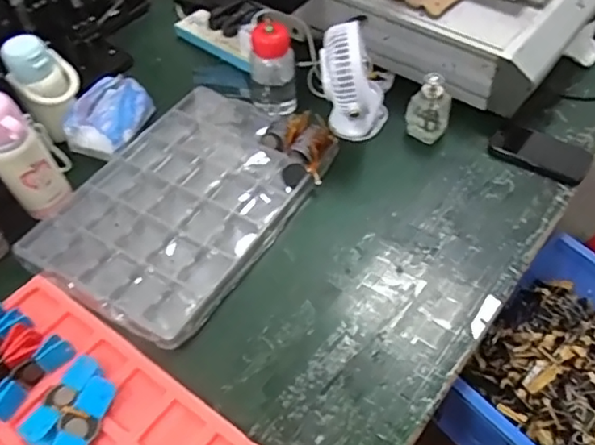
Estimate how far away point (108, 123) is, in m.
0.98
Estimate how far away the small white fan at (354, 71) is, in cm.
94.6
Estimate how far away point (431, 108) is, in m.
0.95
